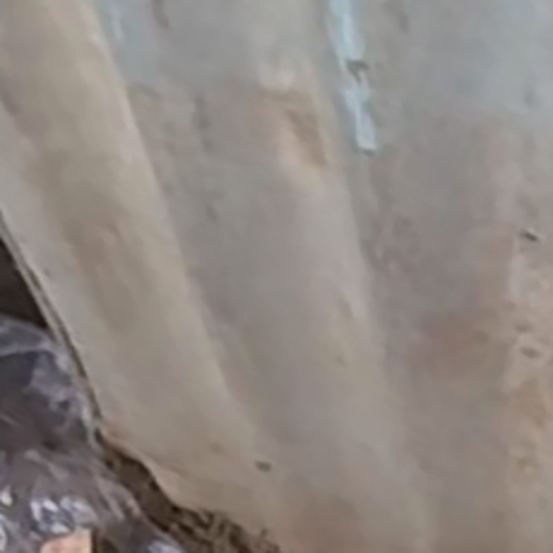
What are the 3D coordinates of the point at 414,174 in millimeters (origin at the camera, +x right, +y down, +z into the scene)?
(40, -30, 396)

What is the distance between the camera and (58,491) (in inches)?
28.41

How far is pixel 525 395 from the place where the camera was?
1.601 feet

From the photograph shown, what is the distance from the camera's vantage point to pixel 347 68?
370 mm

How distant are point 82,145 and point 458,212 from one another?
0.148 metres

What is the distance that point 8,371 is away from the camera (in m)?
0.762

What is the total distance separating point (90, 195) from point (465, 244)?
154mm

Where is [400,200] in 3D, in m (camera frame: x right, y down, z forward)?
(0.037, -0.022, 0.405)

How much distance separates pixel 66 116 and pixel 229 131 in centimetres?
7.4

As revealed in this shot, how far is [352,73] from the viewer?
0.371m

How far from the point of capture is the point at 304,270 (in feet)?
1.598

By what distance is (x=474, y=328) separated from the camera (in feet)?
1.502

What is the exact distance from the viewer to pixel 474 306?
44.9cm

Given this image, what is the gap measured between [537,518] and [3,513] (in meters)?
0.293

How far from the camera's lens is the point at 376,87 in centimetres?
37.2

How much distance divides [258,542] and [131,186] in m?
0.266

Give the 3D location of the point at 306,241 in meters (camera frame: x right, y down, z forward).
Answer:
(0.011, -0.012, 0.475)
